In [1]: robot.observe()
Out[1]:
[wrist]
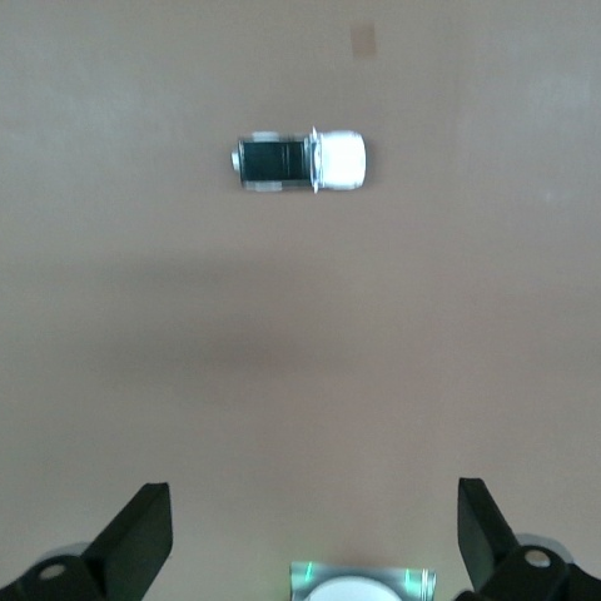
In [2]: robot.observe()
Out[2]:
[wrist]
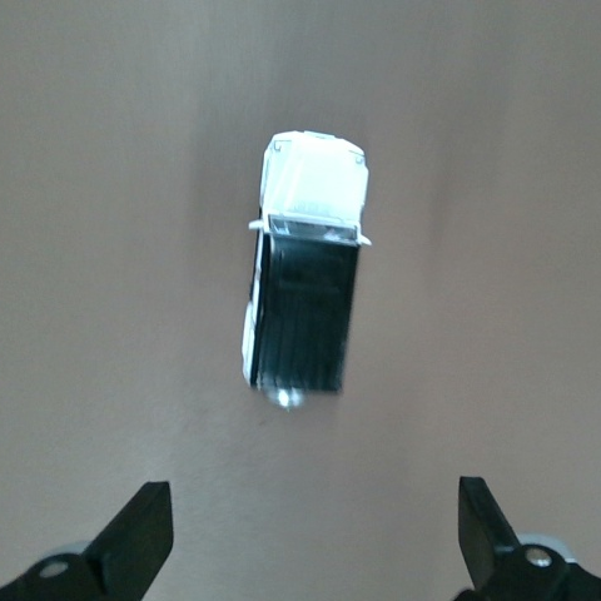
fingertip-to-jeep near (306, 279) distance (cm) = 9
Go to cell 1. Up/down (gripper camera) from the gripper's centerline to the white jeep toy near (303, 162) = up
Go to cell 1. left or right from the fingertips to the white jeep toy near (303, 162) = left
